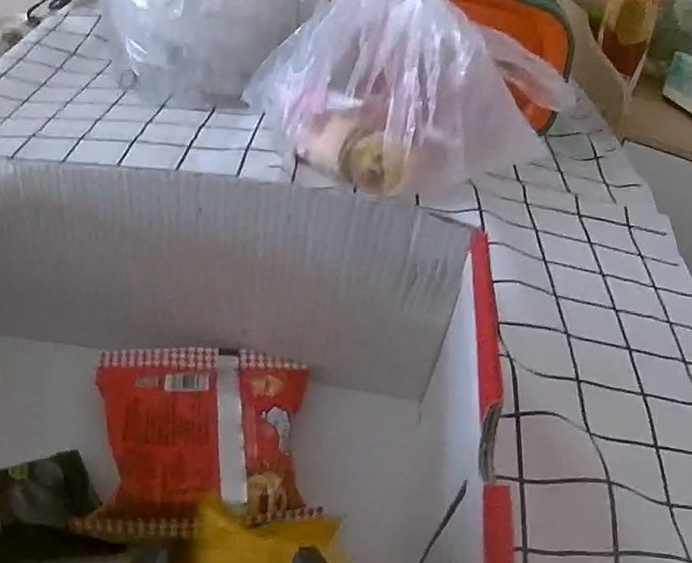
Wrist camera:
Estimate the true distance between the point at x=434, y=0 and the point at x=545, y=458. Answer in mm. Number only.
294
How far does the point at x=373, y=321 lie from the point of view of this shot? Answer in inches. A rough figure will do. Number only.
11
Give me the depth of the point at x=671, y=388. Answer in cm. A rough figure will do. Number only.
36
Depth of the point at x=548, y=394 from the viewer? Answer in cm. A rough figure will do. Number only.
34
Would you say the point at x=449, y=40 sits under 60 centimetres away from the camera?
Yes.
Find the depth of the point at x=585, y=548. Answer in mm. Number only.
264
